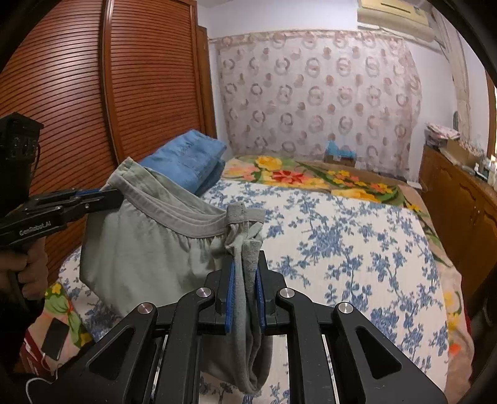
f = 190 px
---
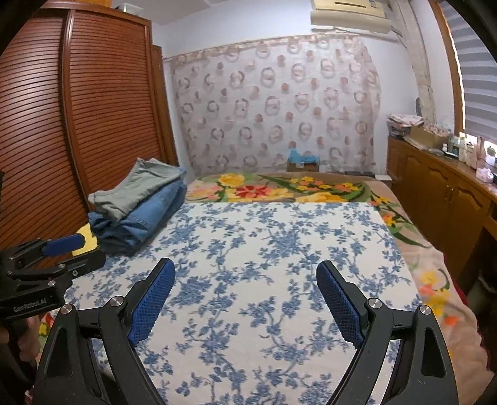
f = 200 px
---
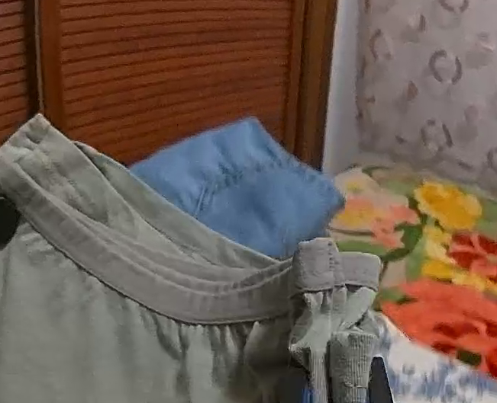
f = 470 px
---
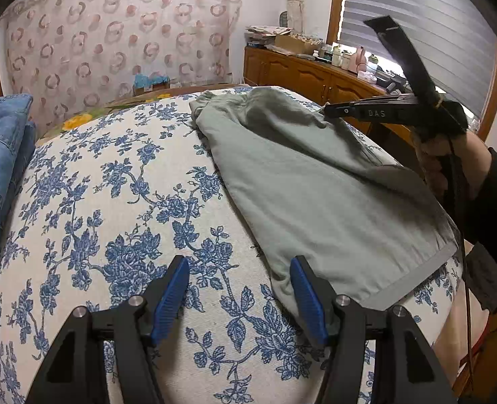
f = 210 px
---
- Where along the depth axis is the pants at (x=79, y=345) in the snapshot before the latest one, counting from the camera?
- 161 millimetres
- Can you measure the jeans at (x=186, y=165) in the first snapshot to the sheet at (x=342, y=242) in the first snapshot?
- 346 millimetres
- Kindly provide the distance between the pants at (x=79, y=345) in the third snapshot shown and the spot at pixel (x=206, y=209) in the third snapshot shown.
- 211 millimetres
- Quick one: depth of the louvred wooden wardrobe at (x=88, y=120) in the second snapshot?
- 687 millimetres
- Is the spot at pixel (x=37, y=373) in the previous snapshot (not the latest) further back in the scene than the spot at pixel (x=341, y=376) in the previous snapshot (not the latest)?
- yes
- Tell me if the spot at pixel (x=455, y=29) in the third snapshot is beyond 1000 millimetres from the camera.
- yes
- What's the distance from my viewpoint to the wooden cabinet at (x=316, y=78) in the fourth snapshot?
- 1235 millimetres
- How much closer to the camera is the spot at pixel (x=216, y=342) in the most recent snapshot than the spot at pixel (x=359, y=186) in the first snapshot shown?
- 931 millimetres
